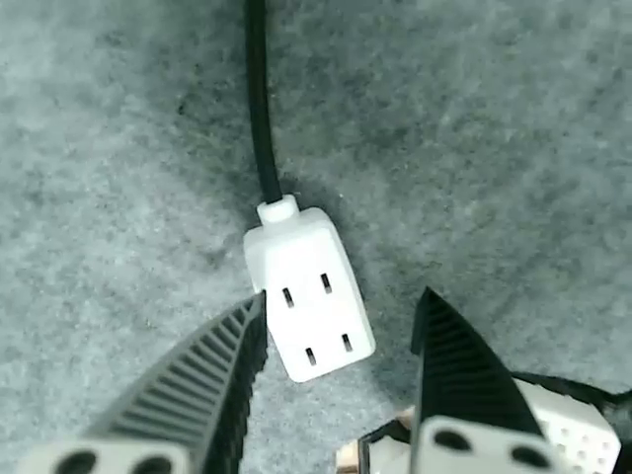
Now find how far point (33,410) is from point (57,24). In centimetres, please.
It's about 14.3 cm.

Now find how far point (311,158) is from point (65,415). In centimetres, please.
It's about 14.2 cm.

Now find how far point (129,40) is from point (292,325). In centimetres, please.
It's about 9.6 cm.

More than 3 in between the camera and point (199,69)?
yes

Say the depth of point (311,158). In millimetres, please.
Roughly 136 mm.

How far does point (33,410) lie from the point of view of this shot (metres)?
The depth is 0.176 m.

